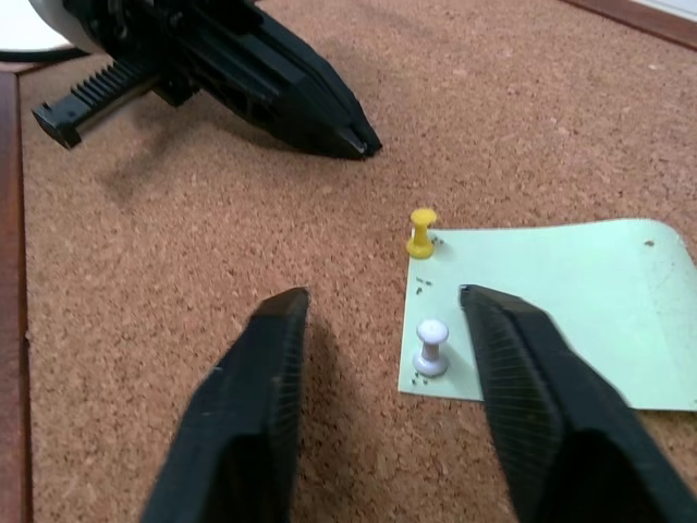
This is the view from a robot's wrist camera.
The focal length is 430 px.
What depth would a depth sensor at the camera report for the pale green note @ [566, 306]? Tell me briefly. Depth: 106 millimetres.
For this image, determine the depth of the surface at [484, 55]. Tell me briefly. Roughly 187 millimetres from the viewpoint.
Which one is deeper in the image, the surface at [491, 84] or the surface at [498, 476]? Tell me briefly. The surface at [491, 84] is deeper.
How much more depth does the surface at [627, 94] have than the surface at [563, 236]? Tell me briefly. Just about 39 millimetres.
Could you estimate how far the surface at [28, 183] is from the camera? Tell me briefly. The depth is 161 millimetres.
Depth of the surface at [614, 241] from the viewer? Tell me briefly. About 116 millimetres.
